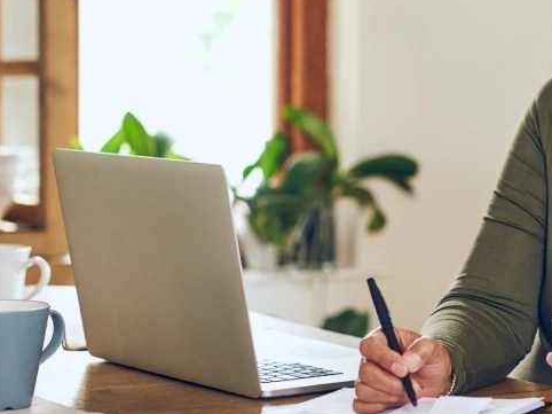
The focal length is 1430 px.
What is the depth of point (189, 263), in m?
1.648
